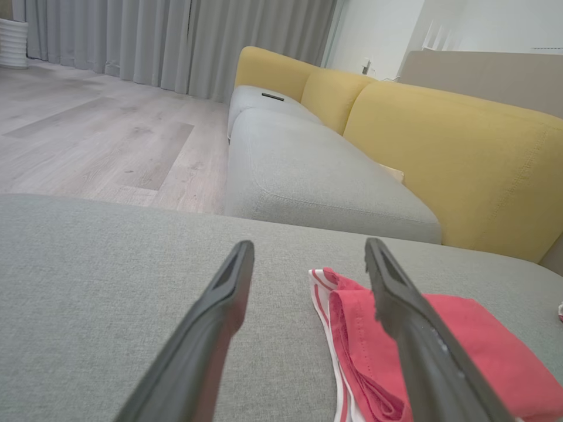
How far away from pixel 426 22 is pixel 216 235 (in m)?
1.964

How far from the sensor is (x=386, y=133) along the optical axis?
121.3 centimetres

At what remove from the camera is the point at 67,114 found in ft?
5.871

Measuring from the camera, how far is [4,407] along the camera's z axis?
160mm

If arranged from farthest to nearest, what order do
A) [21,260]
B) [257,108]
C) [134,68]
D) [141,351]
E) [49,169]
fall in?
[134,68] > [257,108] > [49,169] > [21,260] > [141,351]

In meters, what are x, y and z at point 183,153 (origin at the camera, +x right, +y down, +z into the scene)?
(-0.553, -0.328, 1.697)

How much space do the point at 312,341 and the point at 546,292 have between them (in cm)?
46.8

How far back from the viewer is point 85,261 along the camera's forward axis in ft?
0.912

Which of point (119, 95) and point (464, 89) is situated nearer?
point (464, 89)

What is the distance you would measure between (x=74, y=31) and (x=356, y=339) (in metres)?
4.092

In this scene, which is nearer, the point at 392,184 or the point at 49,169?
the point at 392,184

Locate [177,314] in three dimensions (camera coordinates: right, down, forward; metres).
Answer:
(-0.085, 0.086, 0.241)

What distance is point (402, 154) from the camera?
107.3 cm

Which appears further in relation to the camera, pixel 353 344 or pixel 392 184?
pixel 392 184

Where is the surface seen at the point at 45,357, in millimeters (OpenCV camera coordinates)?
(-155, 96, 190)

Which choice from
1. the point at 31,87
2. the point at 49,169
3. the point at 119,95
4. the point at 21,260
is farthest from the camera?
the point at 119,95

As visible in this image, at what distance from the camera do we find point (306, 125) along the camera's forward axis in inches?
53.53

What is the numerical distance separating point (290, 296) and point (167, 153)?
59.89 inches

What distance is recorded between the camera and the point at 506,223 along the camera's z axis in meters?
0.680

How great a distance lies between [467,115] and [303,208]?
0.607m

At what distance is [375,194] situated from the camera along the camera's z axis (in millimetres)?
740

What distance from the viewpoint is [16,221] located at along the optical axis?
0.318 metres

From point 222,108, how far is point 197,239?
3.160 metres
